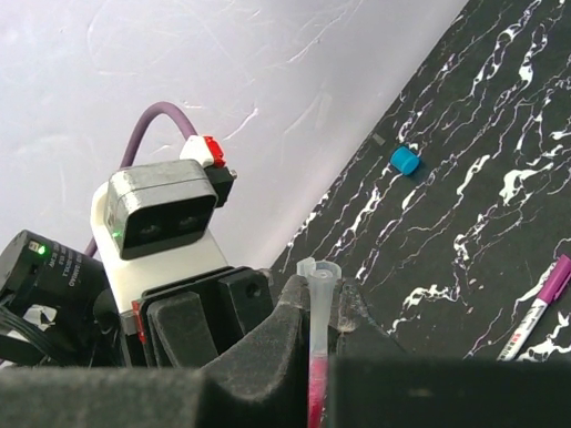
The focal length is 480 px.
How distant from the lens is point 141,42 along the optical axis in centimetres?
57.0

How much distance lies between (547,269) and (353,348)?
1.182 feet

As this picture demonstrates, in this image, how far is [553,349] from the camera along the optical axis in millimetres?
346

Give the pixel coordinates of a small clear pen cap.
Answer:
[320,276]

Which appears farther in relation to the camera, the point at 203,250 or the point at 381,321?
the point at 381,321

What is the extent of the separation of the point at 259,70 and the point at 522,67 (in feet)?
1.031

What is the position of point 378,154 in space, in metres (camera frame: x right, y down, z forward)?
(0.124, -0.078, 0.630)

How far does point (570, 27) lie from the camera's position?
0.478 m

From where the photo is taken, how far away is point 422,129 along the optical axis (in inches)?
23.02

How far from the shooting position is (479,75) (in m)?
0.551

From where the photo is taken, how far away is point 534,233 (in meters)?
0.403

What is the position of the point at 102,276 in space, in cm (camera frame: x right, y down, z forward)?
(-10.4, 3.6, 29.2)

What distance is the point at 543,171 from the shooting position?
425 millimetres

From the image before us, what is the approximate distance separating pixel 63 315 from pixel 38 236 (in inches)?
1.87

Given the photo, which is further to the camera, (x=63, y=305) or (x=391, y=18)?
(x=391, y=18)

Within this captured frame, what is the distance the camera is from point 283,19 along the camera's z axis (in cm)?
60.5

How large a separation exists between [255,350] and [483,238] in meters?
0.405

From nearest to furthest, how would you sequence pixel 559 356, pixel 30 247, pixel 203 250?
pixel 203 250, pixel 30 247, pixel 559 356
